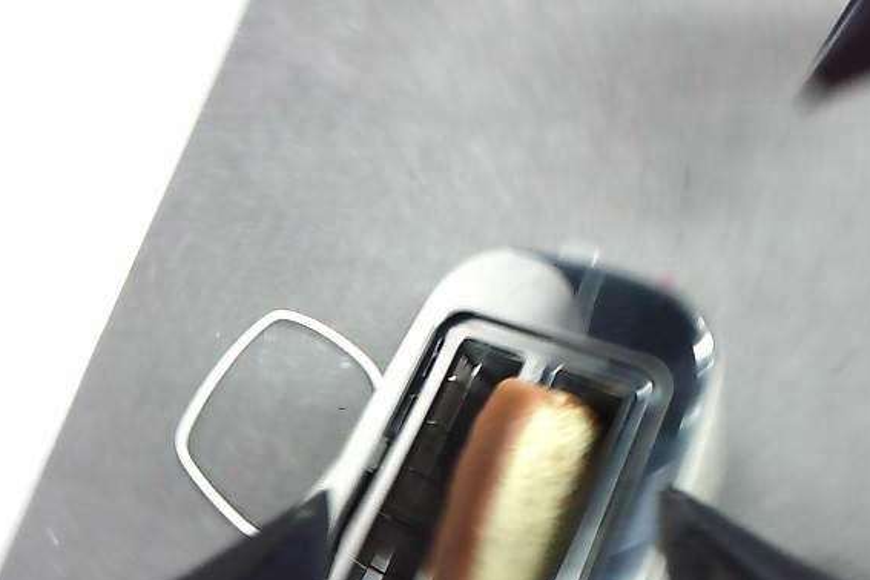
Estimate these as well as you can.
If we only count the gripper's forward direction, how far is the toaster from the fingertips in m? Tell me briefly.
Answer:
0.202 m more.
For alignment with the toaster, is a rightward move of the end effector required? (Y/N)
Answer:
Y
